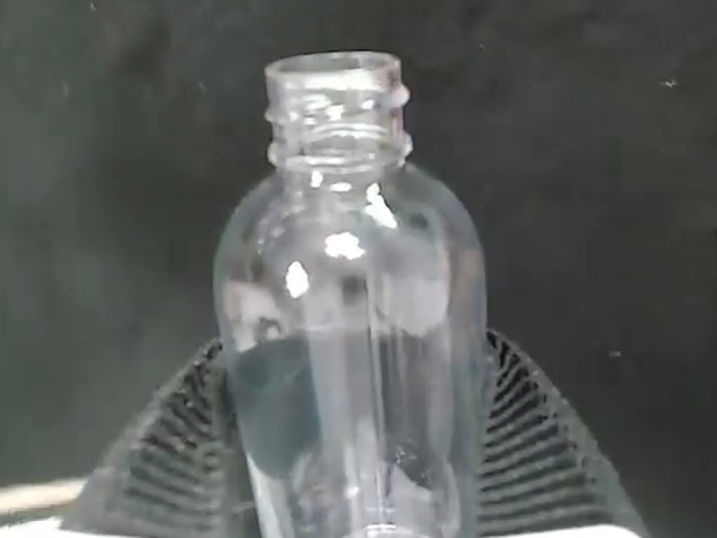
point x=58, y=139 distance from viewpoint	20.7 centimeters.
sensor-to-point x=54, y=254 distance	20.7 centimeters.
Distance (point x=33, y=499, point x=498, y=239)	16.6 centimeters.
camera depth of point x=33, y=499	20.9 centimeters.
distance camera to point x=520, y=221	17.3 centimeters.
